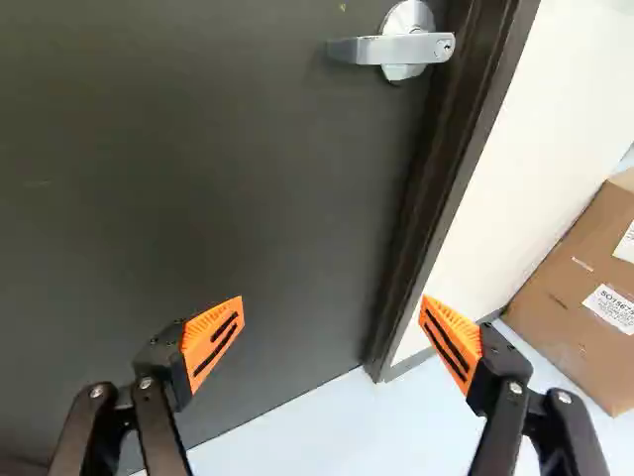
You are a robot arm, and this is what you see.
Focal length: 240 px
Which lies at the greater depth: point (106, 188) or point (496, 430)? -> Point (106, 188).
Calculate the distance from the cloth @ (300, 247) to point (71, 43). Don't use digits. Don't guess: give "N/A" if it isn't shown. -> N/A
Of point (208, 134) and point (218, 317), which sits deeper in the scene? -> Point (208, 134).
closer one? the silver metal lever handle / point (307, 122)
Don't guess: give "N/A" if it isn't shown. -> The silver metal lever handle.
